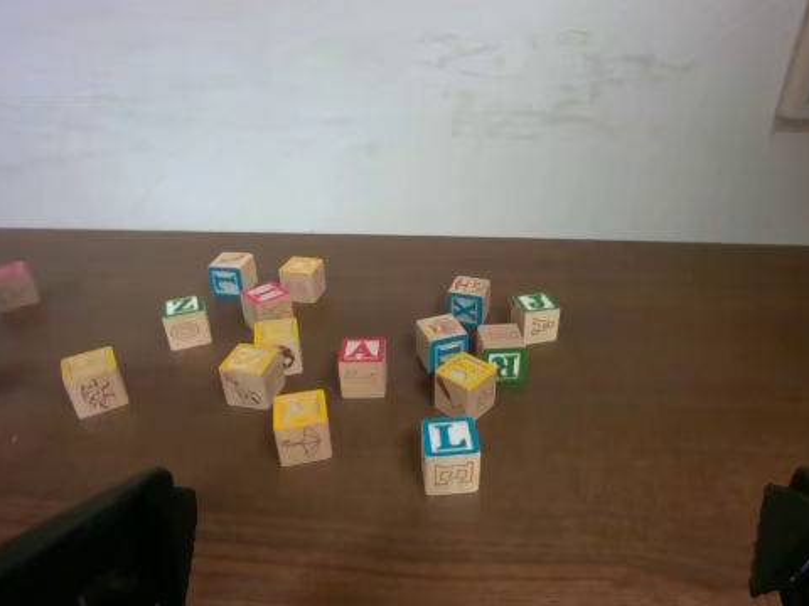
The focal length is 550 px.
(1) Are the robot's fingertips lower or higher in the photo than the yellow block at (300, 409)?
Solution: Lower
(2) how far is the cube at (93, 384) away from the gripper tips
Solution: 13.7 in
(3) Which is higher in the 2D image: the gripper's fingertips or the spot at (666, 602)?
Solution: The gripper's fingertips
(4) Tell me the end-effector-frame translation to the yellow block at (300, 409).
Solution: 3.4 in to the left, 4.8 in down, 7.6 in forward
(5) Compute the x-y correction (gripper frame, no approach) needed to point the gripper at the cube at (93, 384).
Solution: 9.2 in to the left, 5.0 in down
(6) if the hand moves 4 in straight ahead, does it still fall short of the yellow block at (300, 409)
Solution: Yes
